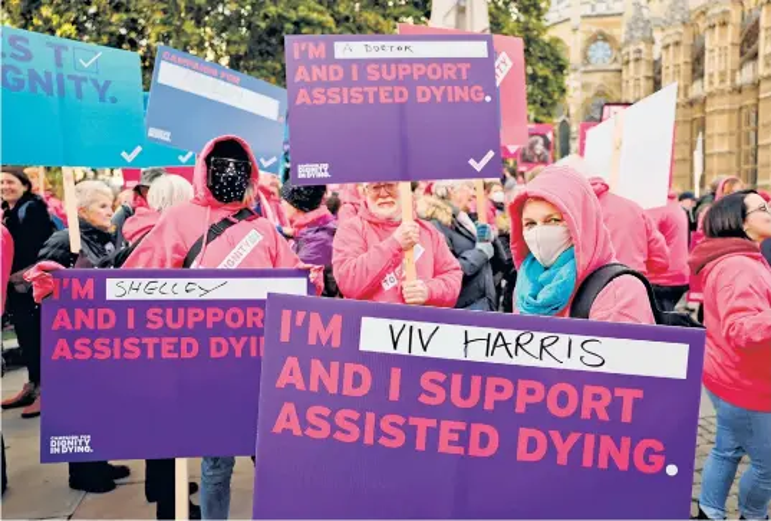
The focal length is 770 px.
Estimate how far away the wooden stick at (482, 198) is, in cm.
449.8
